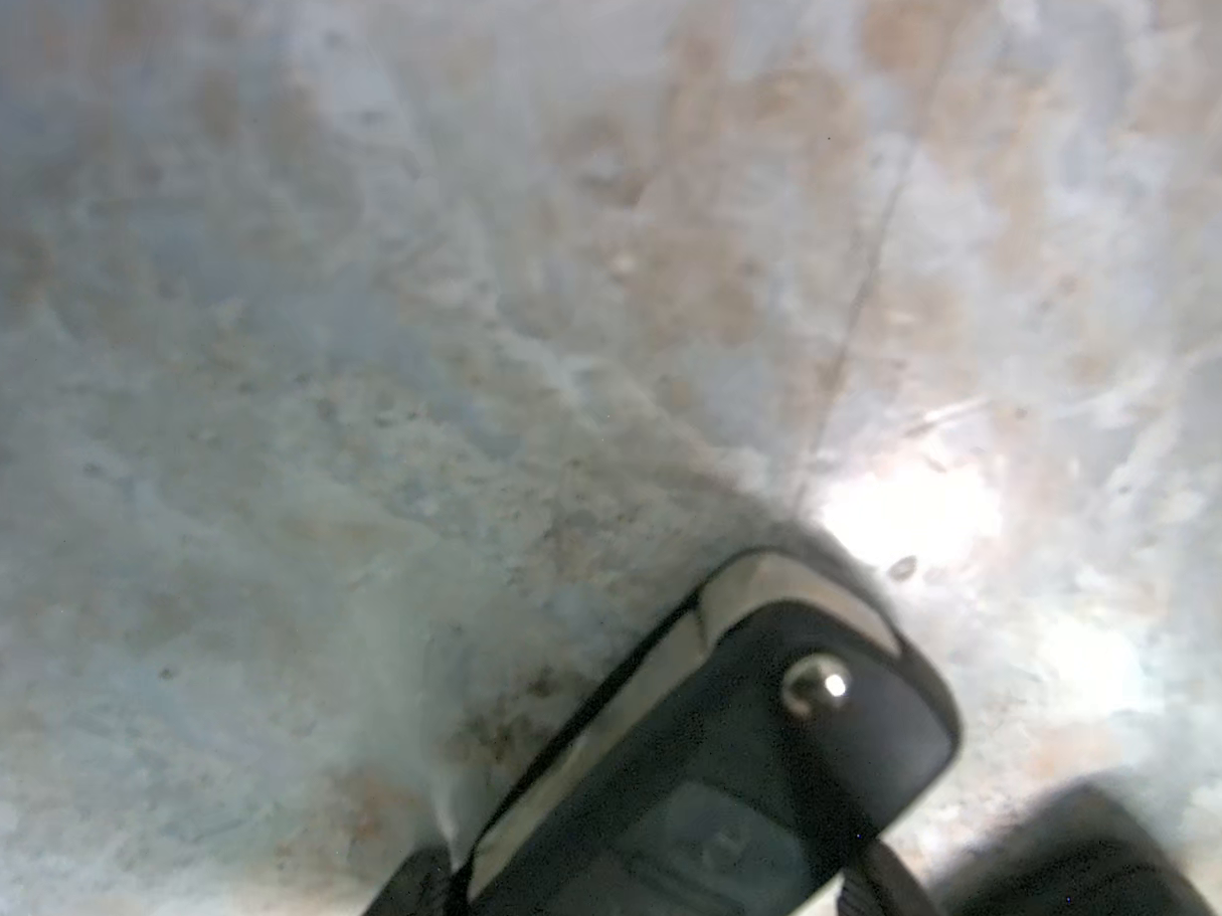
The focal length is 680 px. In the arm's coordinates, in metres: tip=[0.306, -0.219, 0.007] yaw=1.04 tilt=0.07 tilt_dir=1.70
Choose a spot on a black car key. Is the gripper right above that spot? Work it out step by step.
Black car key: pixel (766, 732)
Where the gripper would land: (645, 870)
Error right in the image ≈ 0.011 m
Error up in the image ≈ 0.036 m
Image right, in the arm's axes = (cos(yaw), sin(yaw)) = (cos(1.04), sin(1.04)) = (0.506, 0.862)
Image up, in the arm's axes = (-sin(yaw), cos(yaw)) = (-0.862, 0.506)
Move = error right · image right + error up · image up = 0.011 · (0.506, 0.862) + 0.036 · (-0.862, 0.506) = (-0.025, 0.028) m
New position = tip + move = (0.306, -0.219) + (-0.025, 0.028) = (0.281, -0.191) m
Distance to move = √((-0.025)² + 0.028²) = 0.038 m
Lined up (within 0.02 m)? 0.038 ≥ 0.02, so no
